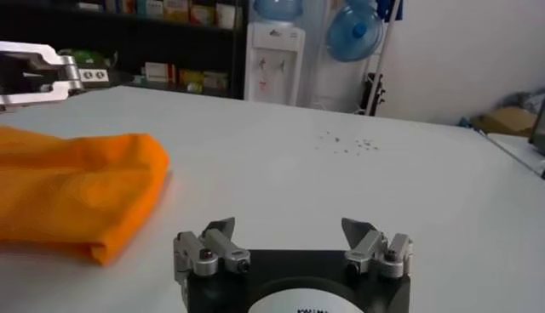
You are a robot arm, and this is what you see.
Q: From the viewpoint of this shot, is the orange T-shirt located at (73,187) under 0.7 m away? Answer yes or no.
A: Yes.
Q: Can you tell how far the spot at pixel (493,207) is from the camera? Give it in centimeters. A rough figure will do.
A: 38 cm.
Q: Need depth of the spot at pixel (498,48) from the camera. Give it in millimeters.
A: 1742 mm.
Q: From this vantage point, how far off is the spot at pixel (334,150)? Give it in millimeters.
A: 474 mm.
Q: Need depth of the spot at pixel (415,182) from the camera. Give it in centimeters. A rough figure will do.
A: 41 cm.
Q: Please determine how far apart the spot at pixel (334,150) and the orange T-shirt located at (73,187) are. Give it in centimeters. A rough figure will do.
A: 36 cm.
